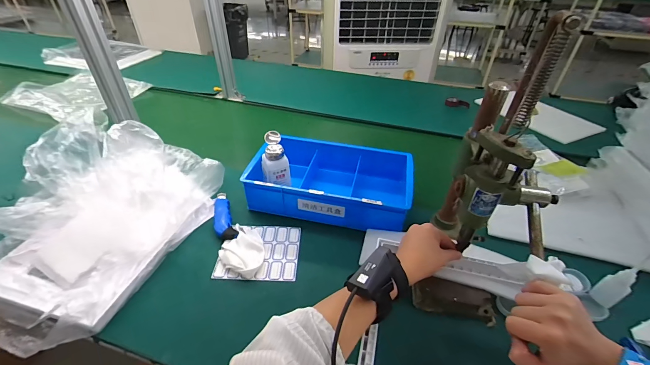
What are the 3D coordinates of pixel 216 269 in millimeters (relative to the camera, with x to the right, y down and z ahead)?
(-201, 160, 562)

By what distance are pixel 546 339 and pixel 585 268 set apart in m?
0.33

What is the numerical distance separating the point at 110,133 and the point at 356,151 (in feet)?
1.62

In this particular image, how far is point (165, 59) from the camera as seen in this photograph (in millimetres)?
1375

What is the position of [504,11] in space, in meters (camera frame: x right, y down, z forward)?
(1.217, -1.160, 2.072)

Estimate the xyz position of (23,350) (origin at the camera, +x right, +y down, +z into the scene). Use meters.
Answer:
(-0.447, 0.249, 0.453)

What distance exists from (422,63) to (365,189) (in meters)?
0.94

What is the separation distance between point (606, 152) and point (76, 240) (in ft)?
3.76

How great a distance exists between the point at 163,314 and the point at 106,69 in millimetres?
535

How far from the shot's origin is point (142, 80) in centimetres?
118.7

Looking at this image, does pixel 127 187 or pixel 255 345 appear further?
pixel 127 187

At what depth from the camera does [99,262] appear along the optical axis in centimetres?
53.9

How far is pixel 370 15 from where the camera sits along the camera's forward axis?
1340 mm

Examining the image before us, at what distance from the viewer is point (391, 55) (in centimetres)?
140.7

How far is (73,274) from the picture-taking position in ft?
1.75

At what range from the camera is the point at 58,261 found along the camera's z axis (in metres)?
0.54

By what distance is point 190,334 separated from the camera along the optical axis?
1.585ft

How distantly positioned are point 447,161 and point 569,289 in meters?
0.32

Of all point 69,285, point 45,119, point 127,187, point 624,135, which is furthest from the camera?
point 45,119

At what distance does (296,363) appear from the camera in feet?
0.98

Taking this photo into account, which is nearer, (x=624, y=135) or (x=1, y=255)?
(x=1, y=255)

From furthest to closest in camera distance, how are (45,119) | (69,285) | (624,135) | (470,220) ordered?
(45,119) → (624,135) → (69,285) → (470,220)

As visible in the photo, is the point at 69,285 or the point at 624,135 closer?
the point at 69,285
